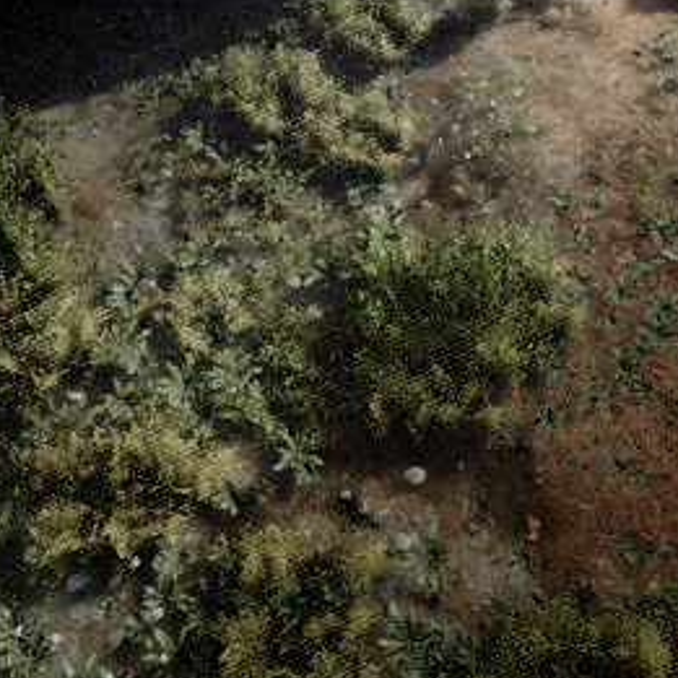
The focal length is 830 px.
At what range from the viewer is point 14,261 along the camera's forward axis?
562 centimetres

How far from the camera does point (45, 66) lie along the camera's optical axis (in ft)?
25.0

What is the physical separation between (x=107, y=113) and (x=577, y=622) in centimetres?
550

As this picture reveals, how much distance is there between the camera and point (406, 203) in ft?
20.0

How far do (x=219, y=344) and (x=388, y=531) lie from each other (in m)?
1.66

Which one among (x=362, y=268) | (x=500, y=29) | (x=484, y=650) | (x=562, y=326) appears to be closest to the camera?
(x=484, y=650)

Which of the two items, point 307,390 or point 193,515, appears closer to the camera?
point 193,515

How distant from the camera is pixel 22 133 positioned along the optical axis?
6751 mm

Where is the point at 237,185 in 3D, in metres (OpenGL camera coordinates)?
(-0.77, 1.21, -6.43)

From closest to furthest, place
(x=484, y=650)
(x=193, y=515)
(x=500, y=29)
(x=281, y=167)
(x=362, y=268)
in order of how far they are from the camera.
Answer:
(x=484, y=650), (x=193, y=515), (x=362, y=268), (x=281, y=167), (x=500, y=29)

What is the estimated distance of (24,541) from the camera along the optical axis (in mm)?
4561

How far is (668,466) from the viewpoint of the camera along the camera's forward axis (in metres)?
4.61

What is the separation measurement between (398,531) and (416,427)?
2.13 ft

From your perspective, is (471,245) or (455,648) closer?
(455,648)

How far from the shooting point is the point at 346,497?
4754 millimetres

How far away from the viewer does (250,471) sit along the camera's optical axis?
497 centimetres

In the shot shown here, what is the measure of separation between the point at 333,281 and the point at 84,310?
1.65m

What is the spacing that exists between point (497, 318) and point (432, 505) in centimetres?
116

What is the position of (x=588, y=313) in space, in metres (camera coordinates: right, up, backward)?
(1.61, 0.18, -5.24)

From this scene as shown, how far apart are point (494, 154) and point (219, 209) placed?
2.10 m

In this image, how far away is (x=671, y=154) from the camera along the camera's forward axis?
19.7ft

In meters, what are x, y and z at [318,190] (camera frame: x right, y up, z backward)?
(-0.14, 1.15, -6.30)

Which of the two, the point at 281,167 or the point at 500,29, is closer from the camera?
the point at 281,167
